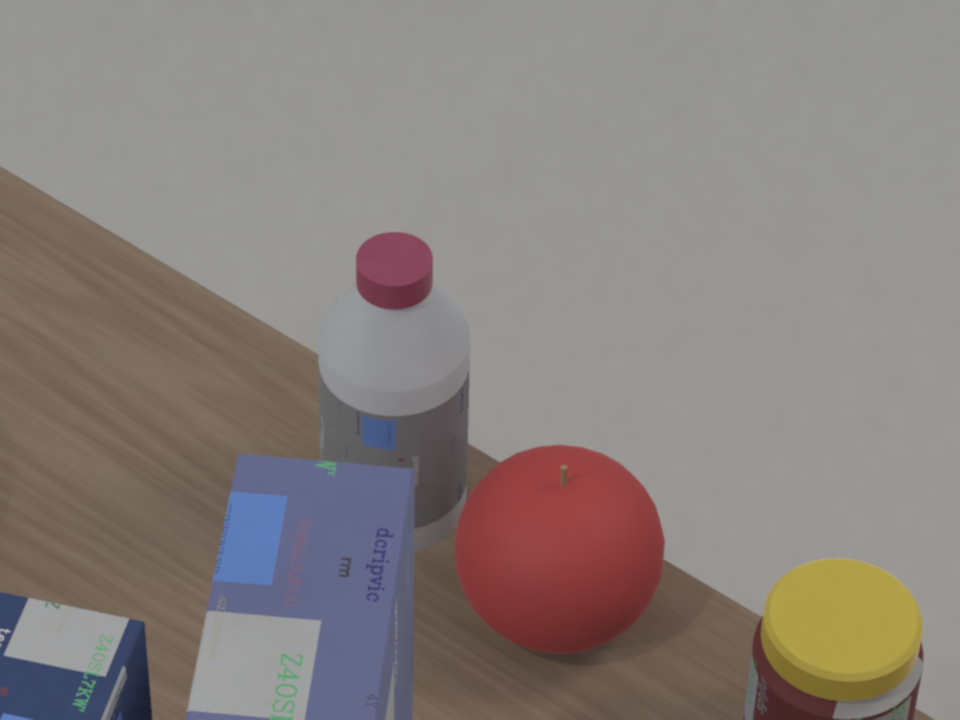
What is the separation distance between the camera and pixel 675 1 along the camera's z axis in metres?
2.890

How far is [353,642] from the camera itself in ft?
3.339

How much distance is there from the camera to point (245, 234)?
8.805ft

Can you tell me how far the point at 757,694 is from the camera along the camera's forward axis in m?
1.210

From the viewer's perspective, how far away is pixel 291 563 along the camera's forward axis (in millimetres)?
1038

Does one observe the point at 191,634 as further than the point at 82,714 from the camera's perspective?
Yes

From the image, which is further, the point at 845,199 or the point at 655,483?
the point at 845,199

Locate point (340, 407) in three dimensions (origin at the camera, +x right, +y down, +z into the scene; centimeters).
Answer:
(-5.5, 1.9, 134.4)

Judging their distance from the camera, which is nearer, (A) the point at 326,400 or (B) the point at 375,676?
(B) the point at 375,676

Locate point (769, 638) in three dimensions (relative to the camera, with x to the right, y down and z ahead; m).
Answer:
(0.102, 0.098, 1.190)

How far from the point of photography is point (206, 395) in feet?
4.776

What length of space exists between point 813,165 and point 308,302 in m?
0.436

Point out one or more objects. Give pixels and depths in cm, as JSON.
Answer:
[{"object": "jar", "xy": [836, 646], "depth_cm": 118.5}]

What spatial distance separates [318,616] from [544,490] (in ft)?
1.002

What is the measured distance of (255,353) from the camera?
1.473 metres

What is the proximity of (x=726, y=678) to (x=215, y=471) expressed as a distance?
236 mm

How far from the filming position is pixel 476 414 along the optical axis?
2555 mm

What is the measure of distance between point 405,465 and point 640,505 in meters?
0.098
